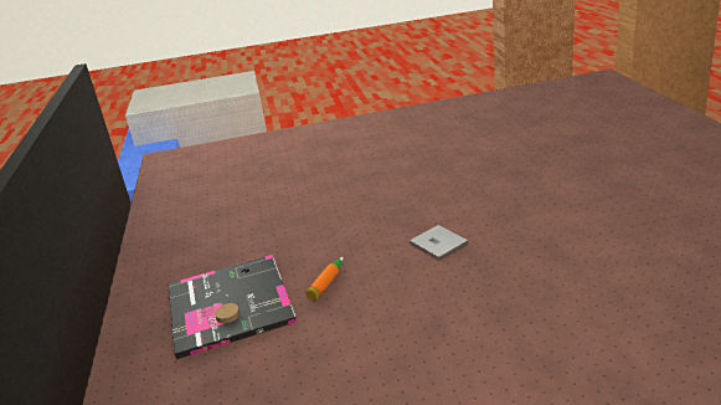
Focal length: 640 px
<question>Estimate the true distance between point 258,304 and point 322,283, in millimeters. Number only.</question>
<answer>83</answer>
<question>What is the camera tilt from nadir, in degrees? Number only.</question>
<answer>61</answer>
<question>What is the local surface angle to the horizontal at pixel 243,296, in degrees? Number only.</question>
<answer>0</answer>
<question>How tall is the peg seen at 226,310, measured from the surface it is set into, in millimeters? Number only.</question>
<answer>8</answer>
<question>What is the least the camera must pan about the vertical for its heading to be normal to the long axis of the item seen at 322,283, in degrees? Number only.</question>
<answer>64</answer>
